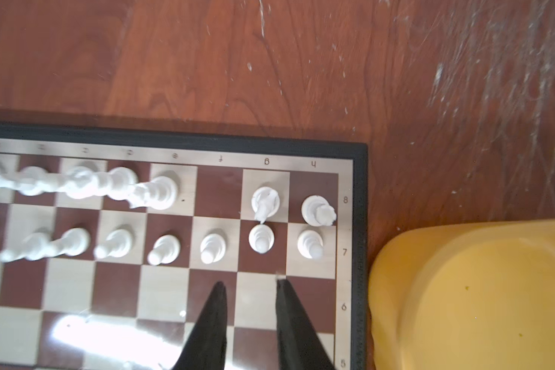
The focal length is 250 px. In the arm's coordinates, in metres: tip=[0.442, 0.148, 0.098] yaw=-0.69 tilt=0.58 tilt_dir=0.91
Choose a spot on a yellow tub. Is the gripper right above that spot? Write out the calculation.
Yellow tub: pixel (491, 301)
Spot straight below the gripper: (250, 249)
Offset right in the image ≈ 0.161 m
Offset up in the image ≈ -0.035 m
Image right, in the arm's axes = (cos(yaw), sin(yaw)) = (cos(-0.69), sin(-0.69)) = (0.771, -0.637)
Image up, in the arm's axes = (-sin(yaw), cos(yaw)) = (0.637, 0.771)
Move = offset right × image right + offset up × image up = 0.161 × (0.771, -0.637) + (-0.035) × (0.637, 0.771) = (0.102, -0.130) m
New position = tip + move = (0.442, 0.148) + (0.102, -0.130) = (0.544, 0.018) m
Length of the move = √(0.102² + (-0.130)²) = 0.165 m
Lined up (within 0.02 m)? 0.165 ≥ 0.02, so no
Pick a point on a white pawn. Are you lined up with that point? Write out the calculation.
White pawn: pixel (261, 238)
Spot straight below the gripper: (250, 249)
Offset right in the image ≈ 0.007 m
Offset up in the image ≈ 0.007 m
Image right, in the arm's axes = (cos(yaw), sin(yaw)) = (cos(-0.69), sin(-0.69)) = (0.771, -0.637)
Image up, in the arm's axes = (-sin(yaw), cos(yaw)) = (0.637, 0.771)
Move = offset right × image right + offset up × image up = 0.007 × (0.771, -0.637) + 0.007 × (0.637, 0.771) = (0.010, 0.001) m
New position = tip + move = (0.442, 0.148) + (0.010, 0.001) = (0.452, 0.149) m
Length of the move = √(0.010² + 0.001²) = 0.010 m
Lined up (within 0.02 m)? 0.010 < 0.02, so yes
